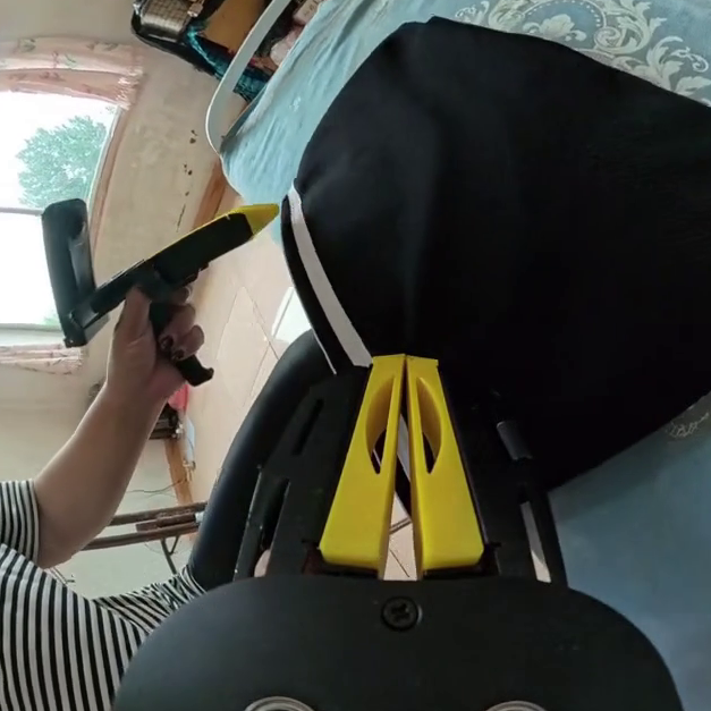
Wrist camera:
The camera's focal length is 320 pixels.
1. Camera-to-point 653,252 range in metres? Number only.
0.092
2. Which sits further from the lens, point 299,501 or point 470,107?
point 470,107
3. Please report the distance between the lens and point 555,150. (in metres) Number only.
0.114
